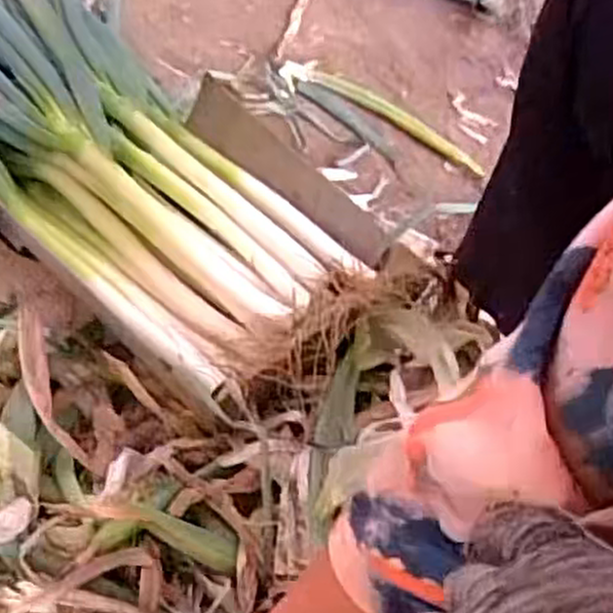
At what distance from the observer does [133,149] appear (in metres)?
0.79

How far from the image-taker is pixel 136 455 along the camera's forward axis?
637 millimetres

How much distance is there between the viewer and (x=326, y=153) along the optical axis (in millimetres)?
1001

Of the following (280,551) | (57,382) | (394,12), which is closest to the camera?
(280,551)

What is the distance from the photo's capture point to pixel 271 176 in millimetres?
836

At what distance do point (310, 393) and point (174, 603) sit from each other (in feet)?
0.68

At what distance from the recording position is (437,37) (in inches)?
47.73

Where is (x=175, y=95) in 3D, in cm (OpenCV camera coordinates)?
(-17.8, -28.2, 102.3)

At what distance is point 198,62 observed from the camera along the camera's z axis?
1128 millimetres

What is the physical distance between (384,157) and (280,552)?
0.60m

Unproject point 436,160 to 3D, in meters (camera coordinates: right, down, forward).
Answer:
(0.154, -0.182, 1.016)

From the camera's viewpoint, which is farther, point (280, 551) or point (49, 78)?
point (49, 78)

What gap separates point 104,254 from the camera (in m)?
0.78

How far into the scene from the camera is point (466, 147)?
1044 millimetres

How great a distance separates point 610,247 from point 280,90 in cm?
84.8

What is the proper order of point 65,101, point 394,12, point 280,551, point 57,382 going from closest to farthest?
point 280,551 < point 57,382 < point 65,101 < point 394,12

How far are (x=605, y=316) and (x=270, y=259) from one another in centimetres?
49.9

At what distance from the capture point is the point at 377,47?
1157mm

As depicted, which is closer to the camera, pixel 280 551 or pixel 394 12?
pixel 280 551

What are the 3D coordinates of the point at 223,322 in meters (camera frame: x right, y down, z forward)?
(-0.082, 0.015, 0.738)

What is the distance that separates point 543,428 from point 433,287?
455 millimetres

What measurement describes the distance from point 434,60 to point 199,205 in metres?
0.54
